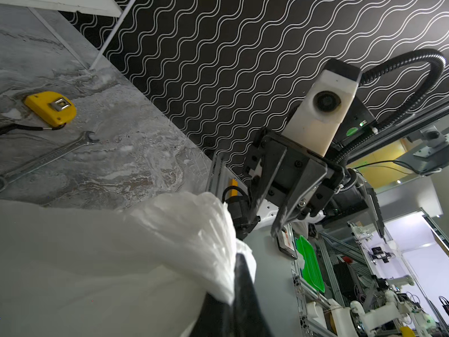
Input: whats the distance to the spanner from the gripper fingers
Tell me briefly.
Output: 37.6 centimeters, roughly.
